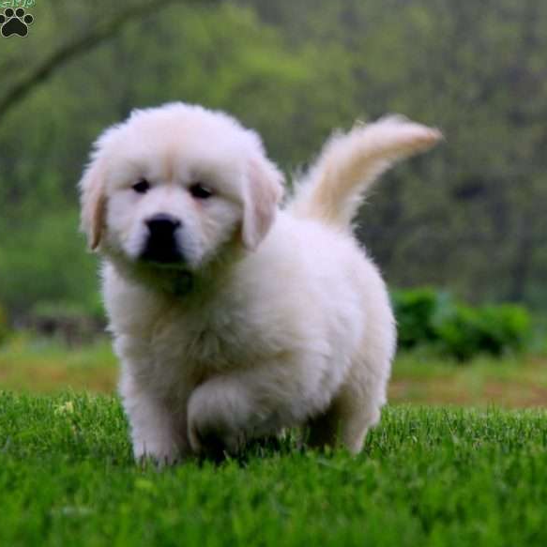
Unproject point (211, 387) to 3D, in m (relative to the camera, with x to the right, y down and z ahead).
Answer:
(-0.22, 0.41, 3.95)

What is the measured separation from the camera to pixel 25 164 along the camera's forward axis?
27889 mm

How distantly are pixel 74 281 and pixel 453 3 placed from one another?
12039 millimetres

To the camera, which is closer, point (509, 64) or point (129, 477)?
point (129, 477)

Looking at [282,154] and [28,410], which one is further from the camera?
[282,154]

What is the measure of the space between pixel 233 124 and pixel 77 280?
22864 millimetres

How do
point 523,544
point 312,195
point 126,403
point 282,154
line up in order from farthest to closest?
1. point 282,154
2. point 312,195
3. point 126,403
4. point 523,544

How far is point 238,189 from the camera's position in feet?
12.9

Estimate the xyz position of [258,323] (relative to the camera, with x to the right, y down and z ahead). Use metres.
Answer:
(-0.05, 0.18, 3.98)

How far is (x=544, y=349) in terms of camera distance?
47.9ft

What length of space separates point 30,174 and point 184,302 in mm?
24749

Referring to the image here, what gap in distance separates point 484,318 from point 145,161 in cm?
1075

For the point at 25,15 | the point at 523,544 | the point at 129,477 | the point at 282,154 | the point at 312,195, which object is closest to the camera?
the point at 523,544

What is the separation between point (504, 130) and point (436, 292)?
14926mm

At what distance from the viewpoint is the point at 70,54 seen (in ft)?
62.3

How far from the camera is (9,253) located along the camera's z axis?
26497mm

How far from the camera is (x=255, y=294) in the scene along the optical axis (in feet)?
13.3

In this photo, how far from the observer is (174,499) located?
3.25 m

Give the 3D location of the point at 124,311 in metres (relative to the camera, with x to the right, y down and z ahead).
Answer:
(-0.57, 0.15, 4.19)

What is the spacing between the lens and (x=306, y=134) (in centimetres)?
2750

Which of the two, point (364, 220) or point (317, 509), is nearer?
point (317, 509)

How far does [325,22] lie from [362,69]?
2440mm

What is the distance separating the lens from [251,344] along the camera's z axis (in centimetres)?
398
